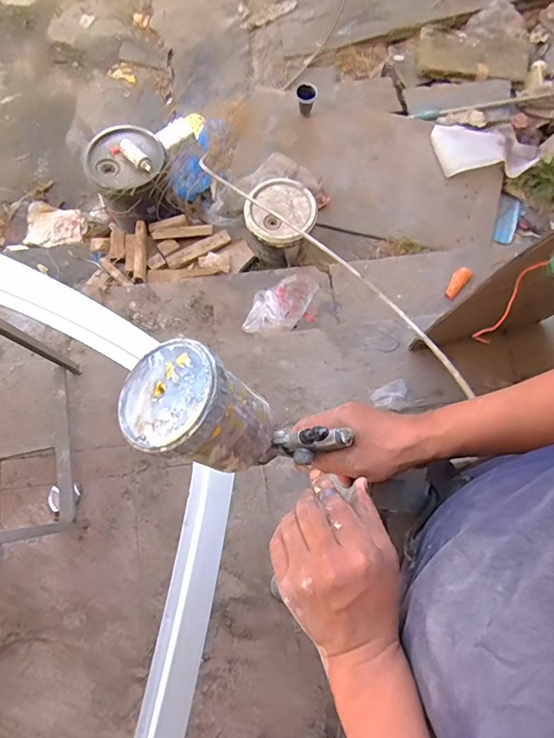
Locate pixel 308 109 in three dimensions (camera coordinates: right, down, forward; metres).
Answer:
(0.142, -1.169, 2.035)

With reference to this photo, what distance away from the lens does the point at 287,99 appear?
6.486 ft

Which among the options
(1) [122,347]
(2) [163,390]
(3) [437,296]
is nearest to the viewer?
(2) [163,390]

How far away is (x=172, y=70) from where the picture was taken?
2.35 m

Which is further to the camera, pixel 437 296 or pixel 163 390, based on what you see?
pixel 437 296

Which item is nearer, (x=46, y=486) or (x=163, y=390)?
(x=163, y=390)

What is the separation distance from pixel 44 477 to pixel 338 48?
91.36 inches

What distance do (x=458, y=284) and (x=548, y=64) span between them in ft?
3.75

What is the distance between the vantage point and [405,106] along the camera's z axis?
208.1cm

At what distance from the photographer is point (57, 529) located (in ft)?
3.93

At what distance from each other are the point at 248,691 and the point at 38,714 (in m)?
0.57

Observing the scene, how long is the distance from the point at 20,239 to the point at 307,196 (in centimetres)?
133.0

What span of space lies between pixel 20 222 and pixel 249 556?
1782mm

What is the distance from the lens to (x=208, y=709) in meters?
1.25

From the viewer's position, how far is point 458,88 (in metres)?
2.06

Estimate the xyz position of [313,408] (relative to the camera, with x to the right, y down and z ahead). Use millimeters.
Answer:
(118, 126, 1459)

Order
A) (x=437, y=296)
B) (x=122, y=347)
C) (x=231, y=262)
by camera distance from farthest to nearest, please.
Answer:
(x=231, y=262), (x=437, y=296), (x=122, y=347)

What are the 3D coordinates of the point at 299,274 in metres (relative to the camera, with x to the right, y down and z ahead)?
(0.086, -0.361, 1.723)

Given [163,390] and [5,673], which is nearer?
[163,390]

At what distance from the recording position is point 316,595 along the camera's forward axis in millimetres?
356

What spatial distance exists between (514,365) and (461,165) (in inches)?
36.99

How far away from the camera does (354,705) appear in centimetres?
34.6

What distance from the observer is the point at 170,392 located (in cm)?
36.0
